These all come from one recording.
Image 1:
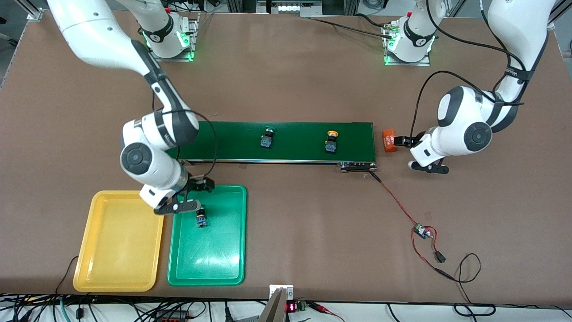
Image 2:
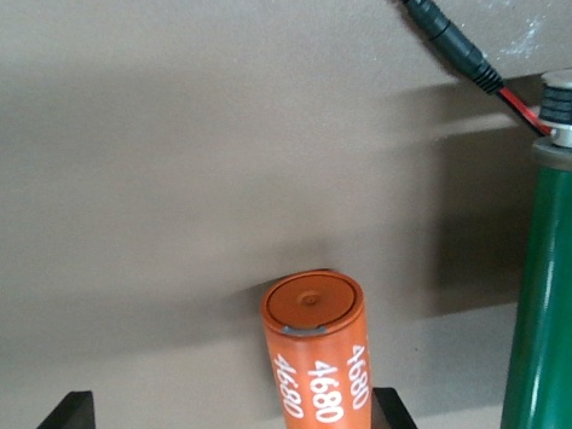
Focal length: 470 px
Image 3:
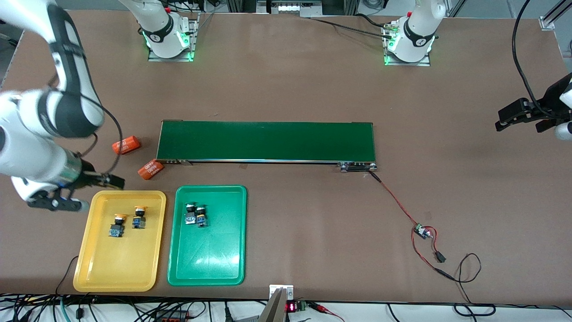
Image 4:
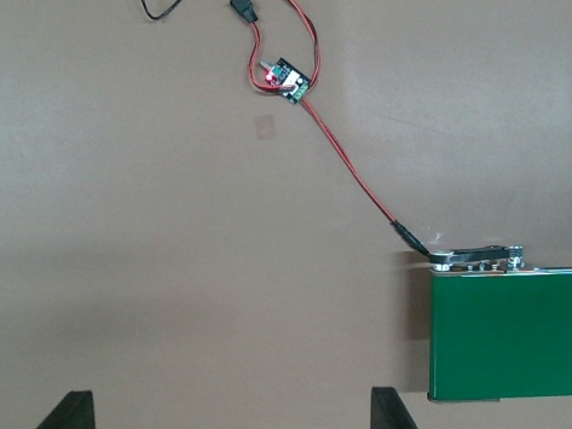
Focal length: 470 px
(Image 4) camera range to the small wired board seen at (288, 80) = 57 cm
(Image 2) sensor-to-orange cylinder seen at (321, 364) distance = 19 cm
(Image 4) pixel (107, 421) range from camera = 60 cm
